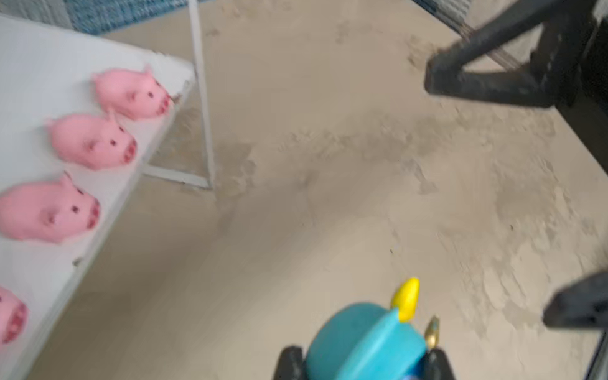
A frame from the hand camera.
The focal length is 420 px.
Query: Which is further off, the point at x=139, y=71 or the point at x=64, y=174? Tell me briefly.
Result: The point at x=139, y=71 lies farther out.
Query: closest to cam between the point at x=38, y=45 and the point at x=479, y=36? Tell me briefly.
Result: The point at x=479, y=36 sits closer.
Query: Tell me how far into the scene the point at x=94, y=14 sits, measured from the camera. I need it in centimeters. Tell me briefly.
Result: 64 centimeters or so.
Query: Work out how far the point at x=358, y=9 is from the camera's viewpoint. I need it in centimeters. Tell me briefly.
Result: The point at x=358, y=9 sits about 73 centimeters away.
